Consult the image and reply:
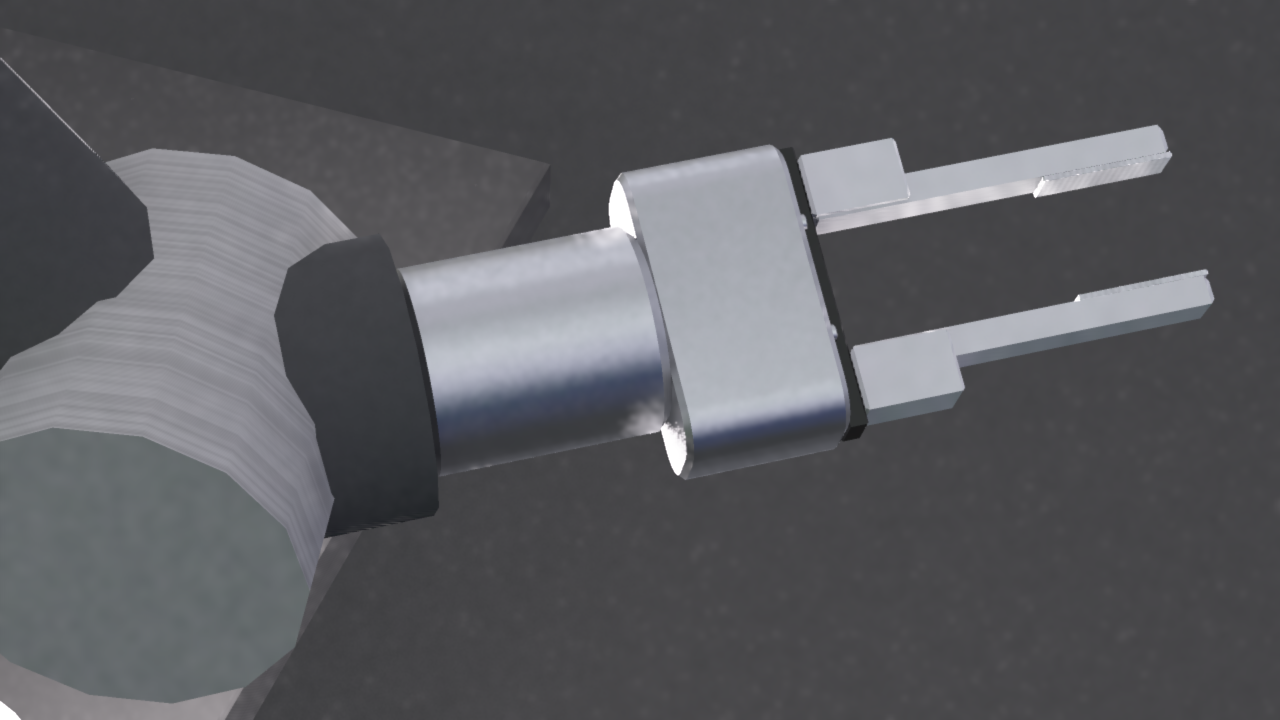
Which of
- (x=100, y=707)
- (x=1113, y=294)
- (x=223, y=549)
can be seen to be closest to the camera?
(x=223, y=549)

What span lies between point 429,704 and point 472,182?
1031 mm

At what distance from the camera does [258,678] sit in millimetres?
1387

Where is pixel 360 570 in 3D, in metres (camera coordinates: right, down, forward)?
(-0.217, 0.164, 2.669)

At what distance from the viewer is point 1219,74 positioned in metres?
3.16

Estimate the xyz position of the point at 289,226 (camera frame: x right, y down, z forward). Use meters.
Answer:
(-0.098, -0.037, 0.958)

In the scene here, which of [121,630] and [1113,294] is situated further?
[1113,294]

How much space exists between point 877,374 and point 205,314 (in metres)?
0.19

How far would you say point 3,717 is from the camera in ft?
4.29

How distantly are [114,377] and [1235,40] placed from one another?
241.9 cm

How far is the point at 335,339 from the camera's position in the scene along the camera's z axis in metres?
0.93

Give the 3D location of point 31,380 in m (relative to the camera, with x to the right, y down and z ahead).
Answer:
(-0.161, 0.005, 0.905)

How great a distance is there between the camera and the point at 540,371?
0.95 m

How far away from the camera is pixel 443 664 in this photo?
2600 millimetres

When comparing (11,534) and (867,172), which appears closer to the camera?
(11,534)

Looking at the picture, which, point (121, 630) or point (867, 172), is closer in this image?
point (121, 630)

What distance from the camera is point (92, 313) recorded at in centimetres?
91.7

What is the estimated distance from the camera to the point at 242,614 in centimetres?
92.4

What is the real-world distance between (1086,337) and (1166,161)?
6.0cm

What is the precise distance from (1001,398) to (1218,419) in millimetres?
178

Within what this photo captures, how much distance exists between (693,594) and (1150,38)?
2.755 ft

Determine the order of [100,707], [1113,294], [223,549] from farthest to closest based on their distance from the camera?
[100,707] > [1113,294] > [223,549]

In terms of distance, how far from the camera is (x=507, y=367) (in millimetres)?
947
